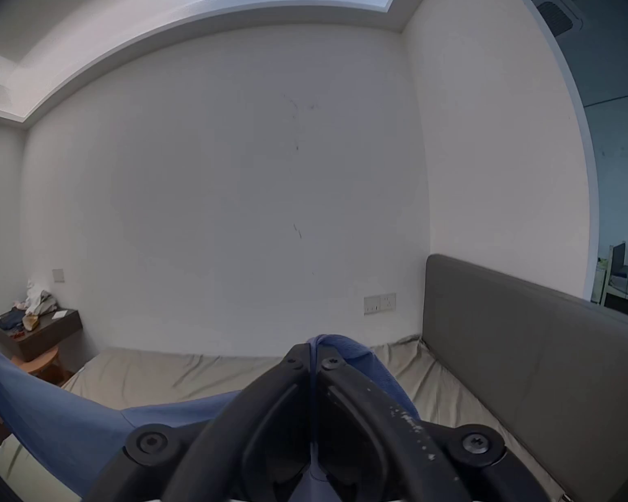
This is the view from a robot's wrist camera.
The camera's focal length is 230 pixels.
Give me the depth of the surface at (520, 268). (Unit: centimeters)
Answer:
55.1
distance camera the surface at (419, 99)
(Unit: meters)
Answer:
0.990
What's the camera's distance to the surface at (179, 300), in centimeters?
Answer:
111.3
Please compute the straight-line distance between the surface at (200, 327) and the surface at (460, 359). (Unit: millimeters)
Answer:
1301
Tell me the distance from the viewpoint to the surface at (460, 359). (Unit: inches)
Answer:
31.2
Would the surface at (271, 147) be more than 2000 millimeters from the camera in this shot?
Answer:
No
